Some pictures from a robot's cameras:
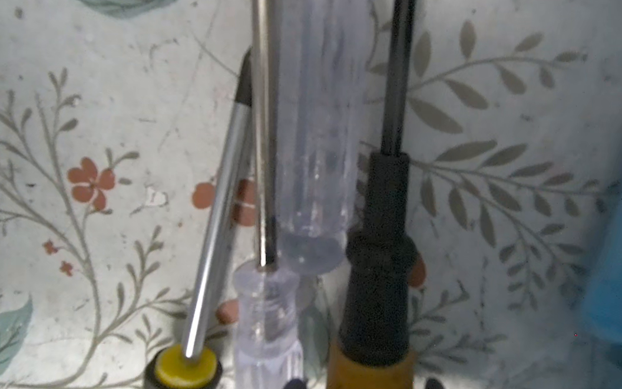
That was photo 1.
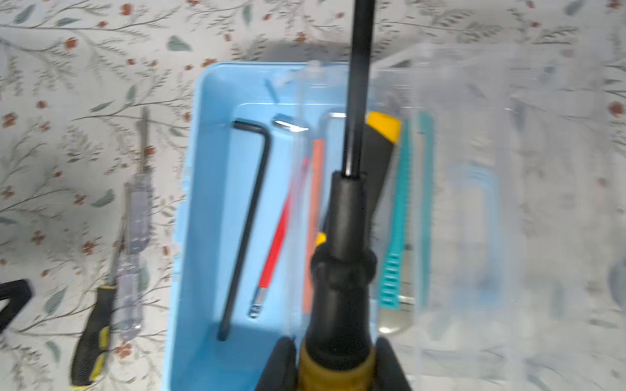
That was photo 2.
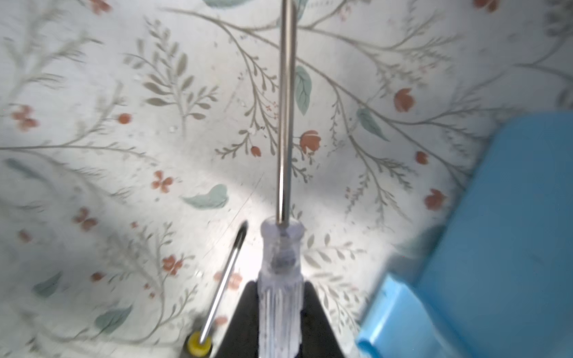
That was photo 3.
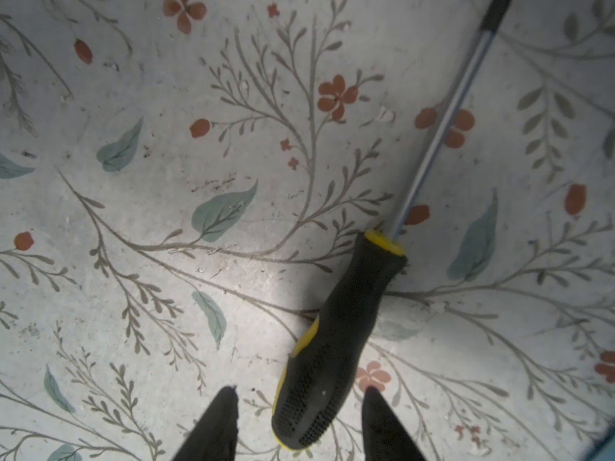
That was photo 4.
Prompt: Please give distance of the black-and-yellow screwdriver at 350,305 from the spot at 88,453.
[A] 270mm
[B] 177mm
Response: [B] 177mm

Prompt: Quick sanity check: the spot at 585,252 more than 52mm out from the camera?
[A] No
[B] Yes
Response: [B] Yes

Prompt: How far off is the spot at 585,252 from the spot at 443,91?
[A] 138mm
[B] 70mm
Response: [B] 70mm

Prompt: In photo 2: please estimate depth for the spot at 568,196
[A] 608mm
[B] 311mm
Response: [B] 311mm

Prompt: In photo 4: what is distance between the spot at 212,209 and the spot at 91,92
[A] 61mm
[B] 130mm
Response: [A] 61mm

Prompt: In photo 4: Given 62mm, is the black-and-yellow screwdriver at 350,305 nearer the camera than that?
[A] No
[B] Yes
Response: [A] No

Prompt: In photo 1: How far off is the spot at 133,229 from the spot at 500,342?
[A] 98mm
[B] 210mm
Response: [A] 98mm

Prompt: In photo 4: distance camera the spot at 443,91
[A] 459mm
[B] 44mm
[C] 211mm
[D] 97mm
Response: [D] 97mm

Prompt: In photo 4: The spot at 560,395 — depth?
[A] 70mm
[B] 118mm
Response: [B] 118mm

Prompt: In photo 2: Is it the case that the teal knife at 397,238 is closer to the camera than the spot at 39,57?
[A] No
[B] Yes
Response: [B] Yes

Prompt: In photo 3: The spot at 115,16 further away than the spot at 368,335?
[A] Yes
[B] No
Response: [B] No

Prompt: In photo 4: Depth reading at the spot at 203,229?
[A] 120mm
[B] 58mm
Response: [A] 120mm

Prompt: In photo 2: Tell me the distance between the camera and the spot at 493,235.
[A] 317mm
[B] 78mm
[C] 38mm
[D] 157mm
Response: [A] 317mm

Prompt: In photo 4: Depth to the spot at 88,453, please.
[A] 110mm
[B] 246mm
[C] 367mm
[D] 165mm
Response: [D] 165mm

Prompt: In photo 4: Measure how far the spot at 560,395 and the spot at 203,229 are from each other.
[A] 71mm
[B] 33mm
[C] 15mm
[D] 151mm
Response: [D] 151mm

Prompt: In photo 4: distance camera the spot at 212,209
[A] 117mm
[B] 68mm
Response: [A] 117mm

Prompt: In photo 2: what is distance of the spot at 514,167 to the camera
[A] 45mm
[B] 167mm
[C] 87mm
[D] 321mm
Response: [D] 321mm

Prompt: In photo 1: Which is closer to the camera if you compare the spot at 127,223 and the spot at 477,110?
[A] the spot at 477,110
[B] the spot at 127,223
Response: [A] the spot at 477,110

